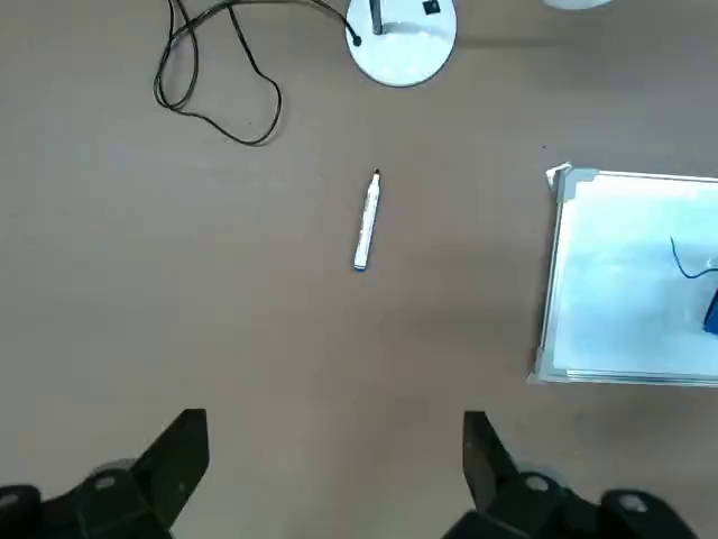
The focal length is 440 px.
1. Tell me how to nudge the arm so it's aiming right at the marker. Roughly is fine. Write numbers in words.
Seventeen millimetres right, one hundred four millimetres up
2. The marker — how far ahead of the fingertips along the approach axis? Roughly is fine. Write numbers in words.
Four hundred thirty-five millimetres
